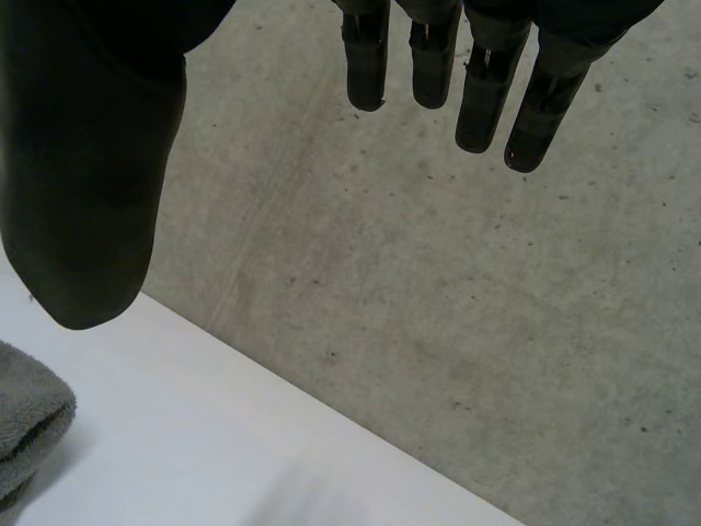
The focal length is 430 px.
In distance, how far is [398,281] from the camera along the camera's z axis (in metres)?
0.66

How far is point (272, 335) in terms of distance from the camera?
710 millimetres

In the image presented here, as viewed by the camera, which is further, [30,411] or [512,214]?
[512,214]

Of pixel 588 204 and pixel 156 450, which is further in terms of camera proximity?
pixel 588 204

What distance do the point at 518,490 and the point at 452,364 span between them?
0.687 ft

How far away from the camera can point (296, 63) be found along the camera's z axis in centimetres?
67.7

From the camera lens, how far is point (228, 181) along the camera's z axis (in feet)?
2.34

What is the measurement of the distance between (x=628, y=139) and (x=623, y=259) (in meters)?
0.16

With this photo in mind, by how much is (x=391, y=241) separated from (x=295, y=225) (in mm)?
157

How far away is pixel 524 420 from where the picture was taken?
627mm

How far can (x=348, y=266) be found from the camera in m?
0.68

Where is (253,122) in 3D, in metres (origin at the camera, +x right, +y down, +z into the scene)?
(-0.151, -0.222, 0.698)

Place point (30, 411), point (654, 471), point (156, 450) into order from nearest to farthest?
point (30, 411) < point (156, 450) < point (654, 471)

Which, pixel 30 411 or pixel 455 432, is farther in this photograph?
pixel 455 432

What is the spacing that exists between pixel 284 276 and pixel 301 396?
190mm

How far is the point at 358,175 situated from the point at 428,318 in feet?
0.79

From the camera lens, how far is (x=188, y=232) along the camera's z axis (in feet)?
2.41

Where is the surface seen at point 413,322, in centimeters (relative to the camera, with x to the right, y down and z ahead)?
(10.1, 9.6, 65.6)

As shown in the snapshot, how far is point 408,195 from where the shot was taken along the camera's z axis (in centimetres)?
64.8

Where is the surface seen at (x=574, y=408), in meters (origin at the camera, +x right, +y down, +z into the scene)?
(0.325, 0.212, 0.610)

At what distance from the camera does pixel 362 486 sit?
56.1 cm

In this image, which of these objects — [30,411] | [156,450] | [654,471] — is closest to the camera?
[30,411]

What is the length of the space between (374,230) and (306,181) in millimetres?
134
